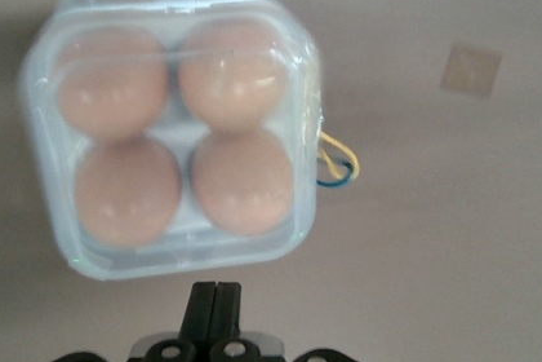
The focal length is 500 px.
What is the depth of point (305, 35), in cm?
23.1
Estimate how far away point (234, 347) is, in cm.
11.8
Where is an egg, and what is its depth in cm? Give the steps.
Location: (128, 181)
Endpoints: (75, 203), (179, 184)
Span in the image = sqrt((179 - 75)^2 + (203 - 184)^2) = 106 px
Actual span ≈ 4.2 cm
Distance from the camera = focal length * actual span / span in the image = 500 * 4.2 / 106 = 19.8 cm
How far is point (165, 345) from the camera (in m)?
0.119
